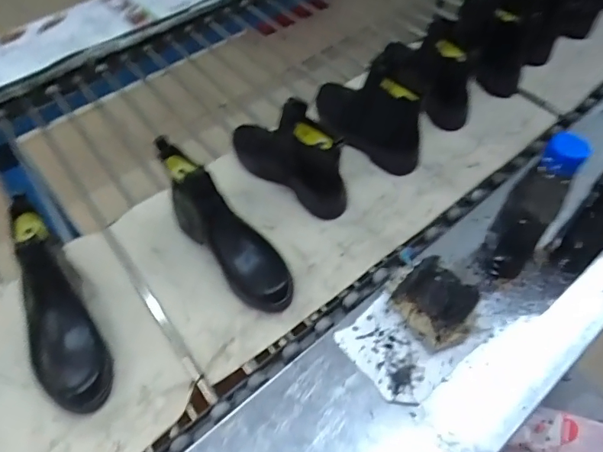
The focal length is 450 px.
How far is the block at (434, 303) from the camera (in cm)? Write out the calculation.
Opposite edges: (405, 275), (468, 335)
Physical size: about 10.7 cm
Size in the image = sqrt((468 - 405)^2 + (335 - 275)^2) = 87 px
Distance = focal length * physical size / size in the image = 450 * 10.7 / 87 = 55.3 cm
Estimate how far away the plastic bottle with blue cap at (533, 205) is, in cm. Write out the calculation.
Opposite edges: (577, 134), (491, 272)
Physical size: about 20.3 cm
Size in the image = sqrt((577 - 491)^2 + (272 - 134)^2) = 163 px
Distance = focal length * physical size / size in the image = 450 * 20.3 / 163 = 56.0 cm
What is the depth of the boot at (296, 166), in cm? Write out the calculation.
Opposite edges: (254, 124), (332, 219)
Physical size: about 19.6 cm
Size in the image = sqrt((332 - 254)^2 + (219 - 124)^2) = 123 px
Distance = focal length * physical size / size in the image = 450 * 19.6 / 123 = 71.7 cm
